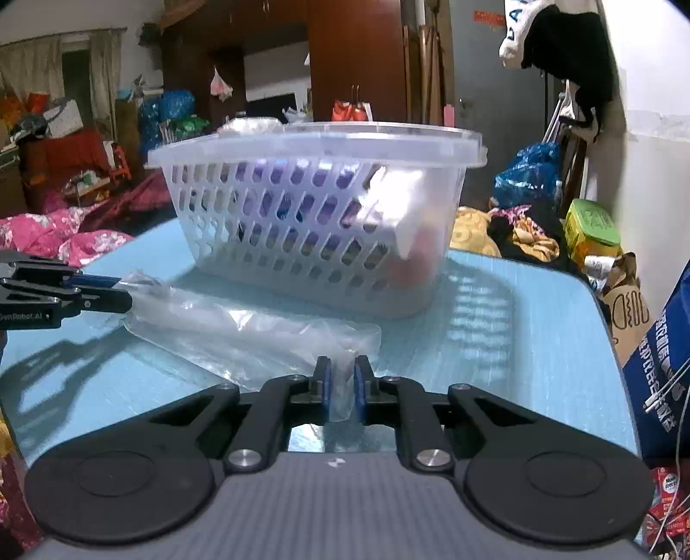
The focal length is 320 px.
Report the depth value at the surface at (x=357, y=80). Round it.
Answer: 208 cm
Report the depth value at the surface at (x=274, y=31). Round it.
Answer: 207 cm
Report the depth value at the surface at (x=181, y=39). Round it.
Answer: 235 cm
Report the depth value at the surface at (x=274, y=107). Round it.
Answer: 268 cm
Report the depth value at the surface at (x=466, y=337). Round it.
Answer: 22 cm
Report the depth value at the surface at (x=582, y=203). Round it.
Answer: 91 cm
